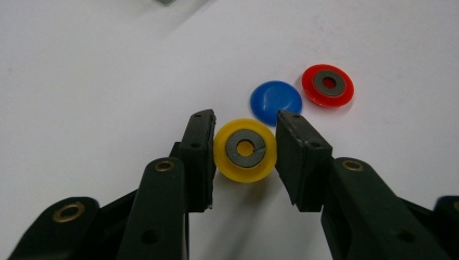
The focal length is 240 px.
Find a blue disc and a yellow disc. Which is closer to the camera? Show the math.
Blue disc: pixel (276, 103), depth ~ 13.0 cm
Yellow disc: pixel (246, 150), depth ~ 9.5 cm
Compare the depths: 9.5 < 13.0
Answer: yellow disc
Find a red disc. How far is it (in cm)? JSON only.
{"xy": [327, 86], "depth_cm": 13.2}
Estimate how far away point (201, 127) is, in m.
0.092
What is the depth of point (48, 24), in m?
0.170
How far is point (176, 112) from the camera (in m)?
0.136
